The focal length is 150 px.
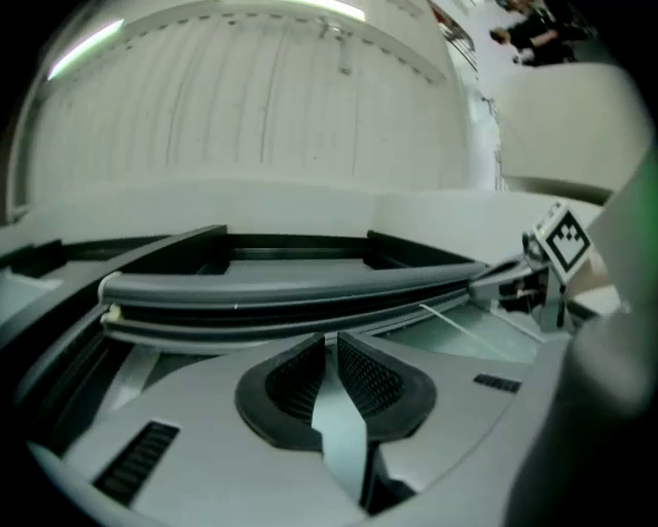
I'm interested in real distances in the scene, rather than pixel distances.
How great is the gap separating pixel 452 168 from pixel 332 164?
1.565m

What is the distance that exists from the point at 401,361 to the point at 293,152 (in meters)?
1.310

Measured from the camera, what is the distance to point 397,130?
1.218 metres

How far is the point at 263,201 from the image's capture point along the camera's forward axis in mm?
780

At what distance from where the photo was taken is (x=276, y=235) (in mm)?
830

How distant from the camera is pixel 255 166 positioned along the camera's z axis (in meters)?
0.912

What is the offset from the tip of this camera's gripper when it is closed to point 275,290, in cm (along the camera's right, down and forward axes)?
(-6.3, -2.4, 4.0)

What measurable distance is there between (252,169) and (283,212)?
0.455 metres

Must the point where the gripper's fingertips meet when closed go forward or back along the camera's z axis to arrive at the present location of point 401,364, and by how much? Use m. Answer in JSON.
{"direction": "back", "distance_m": 0.048}

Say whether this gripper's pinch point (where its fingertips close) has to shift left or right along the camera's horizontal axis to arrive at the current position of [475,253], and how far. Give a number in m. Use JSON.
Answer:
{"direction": "right", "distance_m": 0.518}

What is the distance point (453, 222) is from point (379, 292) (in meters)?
0.578

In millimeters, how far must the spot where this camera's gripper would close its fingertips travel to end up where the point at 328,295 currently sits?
62

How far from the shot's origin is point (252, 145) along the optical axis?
0.880 meters

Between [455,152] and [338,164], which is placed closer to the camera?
[338,164]

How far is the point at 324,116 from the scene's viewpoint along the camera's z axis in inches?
38.54

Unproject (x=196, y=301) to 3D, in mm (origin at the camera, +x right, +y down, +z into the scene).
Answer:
(-128, 38, 120)

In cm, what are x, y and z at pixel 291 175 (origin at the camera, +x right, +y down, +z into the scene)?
(-28.0, -62.2, 102.2)

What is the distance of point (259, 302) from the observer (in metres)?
0.143

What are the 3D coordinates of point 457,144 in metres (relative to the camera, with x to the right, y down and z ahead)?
(1.559, -1.441, 1.314)

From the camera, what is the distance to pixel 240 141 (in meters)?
0.836

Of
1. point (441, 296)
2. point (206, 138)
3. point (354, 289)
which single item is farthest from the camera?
point (206, 138)

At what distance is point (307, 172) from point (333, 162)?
0.803ft

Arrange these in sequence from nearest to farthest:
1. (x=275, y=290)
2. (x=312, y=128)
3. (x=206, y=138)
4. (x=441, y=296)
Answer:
(x=275, y=290) < (x=441, y=296) < (x=206, y=138) < (x=312, y=128)

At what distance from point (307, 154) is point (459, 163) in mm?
1836

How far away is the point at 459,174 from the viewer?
4.726ft

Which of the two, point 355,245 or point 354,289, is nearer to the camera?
point 354,289
